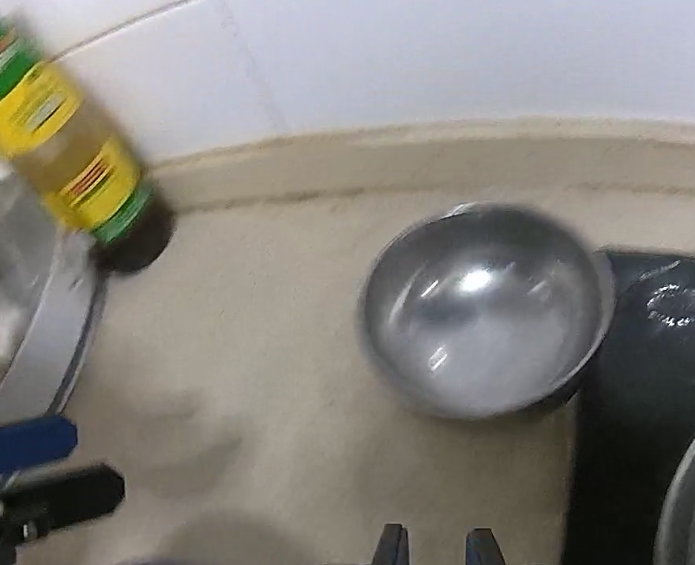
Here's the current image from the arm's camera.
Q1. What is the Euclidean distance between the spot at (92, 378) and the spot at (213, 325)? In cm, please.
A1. 10.7

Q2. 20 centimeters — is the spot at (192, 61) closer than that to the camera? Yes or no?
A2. No.

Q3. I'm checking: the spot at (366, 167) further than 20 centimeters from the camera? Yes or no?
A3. Yes.

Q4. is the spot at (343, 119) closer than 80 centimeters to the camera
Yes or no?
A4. Yes.

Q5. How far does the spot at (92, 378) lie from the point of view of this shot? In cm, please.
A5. 40.0

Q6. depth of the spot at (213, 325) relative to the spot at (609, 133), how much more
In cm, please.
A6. 6.4

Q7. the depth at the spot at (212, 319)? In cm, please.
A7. 38.8

